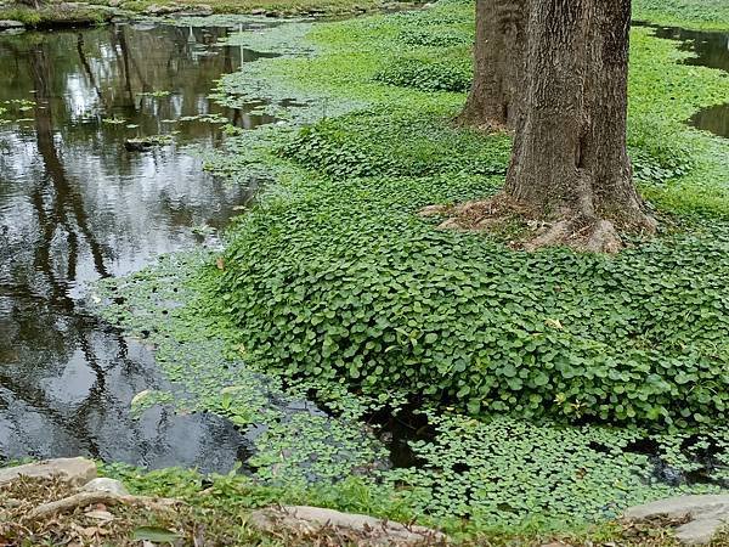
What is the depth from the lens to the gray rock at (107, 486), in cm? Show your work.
Edge pixels: (81, 488), (128, 493)
Actual span parallel to the image plane ≈ 22.3 cm
Apparent span = √((128 − 81)² + (493 − 488)²) = 47 px
Focal length ≈ 780 px
Depth = focal length × actual span / apparent span = 780 × 22.3 / 47 = 370.1 cm
